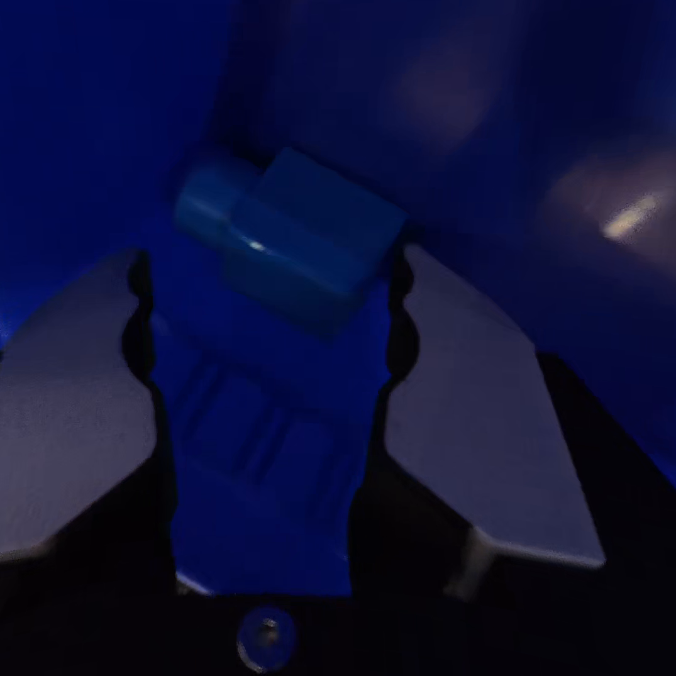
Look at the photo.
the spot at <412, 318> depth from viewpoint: 0.101 meters
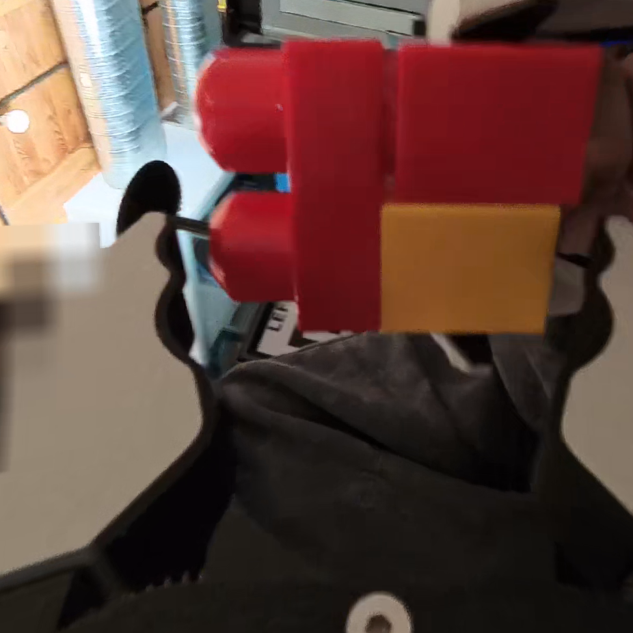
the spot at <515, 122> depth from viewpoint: 0.100 meters
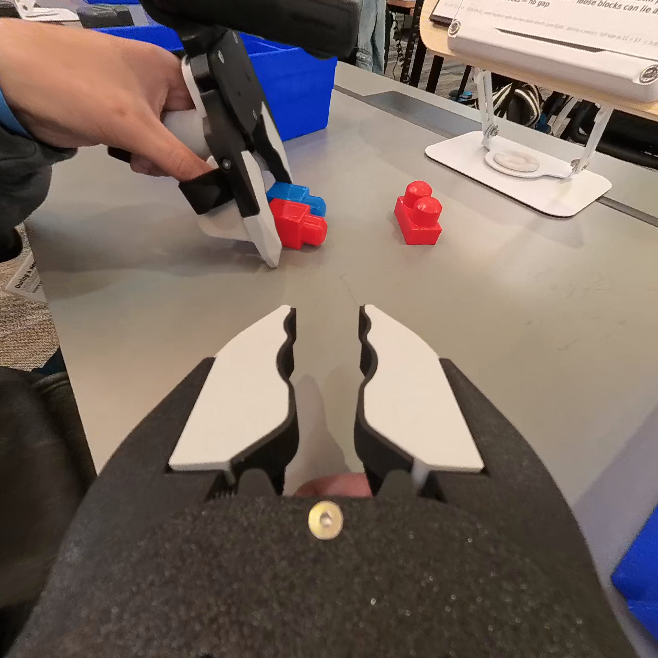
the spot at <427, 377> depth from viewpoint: 0.086 meters
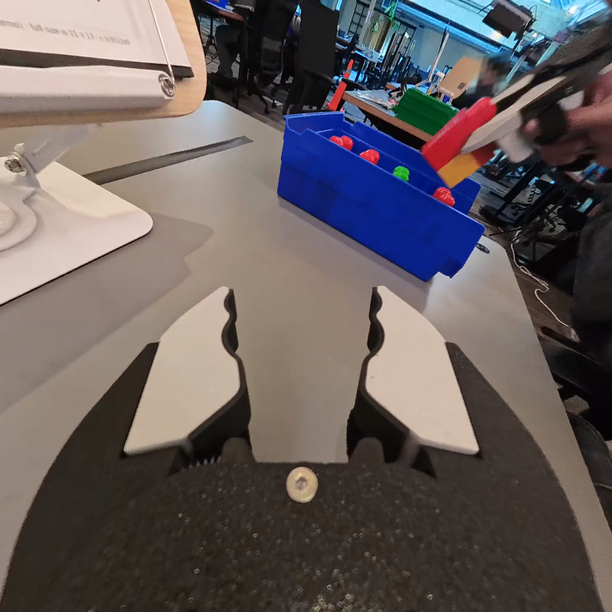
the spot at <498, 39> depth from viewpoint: 4.210 meters
